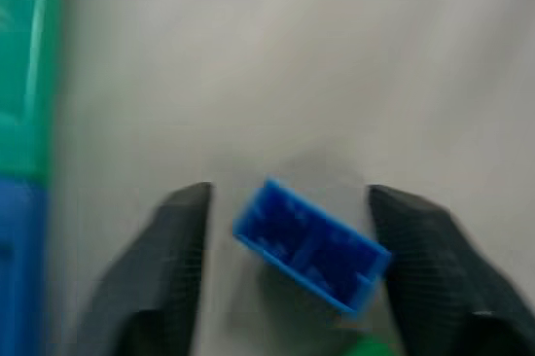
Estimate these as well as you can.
Q1. The blue block at <338, 264>, length end to end? I need it in millimetres. Roughly is fine.
A1. 34 mm

